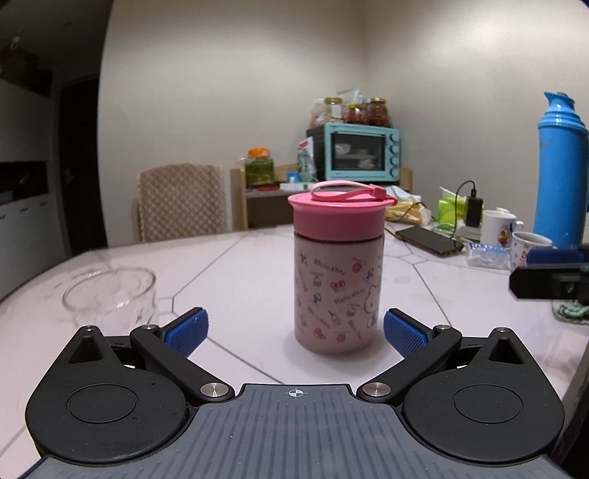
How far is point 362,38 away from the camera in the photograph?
1.415 m

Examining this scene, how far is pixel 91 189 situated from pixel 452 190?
310.4cm

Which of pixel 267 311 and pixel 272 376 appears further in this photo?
pixel 267 311

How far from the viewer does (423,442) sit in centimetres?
4.1

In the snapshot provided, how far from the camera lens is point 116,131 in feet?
3.724

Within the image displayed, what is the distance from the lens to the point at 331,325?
0.233 m

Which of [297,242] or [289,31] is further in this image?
[289,31]

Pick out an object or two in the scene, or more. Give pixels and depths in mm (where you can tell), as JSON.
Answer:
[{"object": "chair", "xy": [180, 200], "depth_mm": 1210}, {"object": "darker pink screw cap", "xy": [339, 213], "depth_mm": 208}, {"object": "clear glass", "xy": [110, 298]}, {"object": "pale pink Hello Kitty bottle", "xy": [338, 290], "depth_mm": 223}, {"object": "blue thermos", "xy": [561, 170]}, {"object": "teal toaster oven", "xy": [362, 157], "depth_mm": 1349}]

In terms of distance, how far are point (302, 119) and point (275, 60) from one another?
1.276 ft

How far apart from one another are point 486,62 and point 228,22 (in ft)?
4.350

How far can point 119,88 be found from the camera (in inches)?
42.07

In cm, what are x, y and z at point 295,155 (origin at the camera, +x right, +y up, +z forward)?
(0.3, 48.4, 148.4)

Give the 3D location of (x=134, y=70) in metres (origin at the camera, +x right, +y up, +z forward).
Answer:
(-0.854, 0.915, 1.068)

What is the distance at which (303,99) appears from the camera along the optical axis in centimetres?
141.7

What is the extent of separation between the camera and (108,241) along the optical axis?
1264mm

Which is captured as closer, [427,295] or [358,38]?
[427,295]

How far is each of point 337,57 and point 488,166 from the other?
1.111 metres

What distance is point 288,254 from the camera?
0.527 m
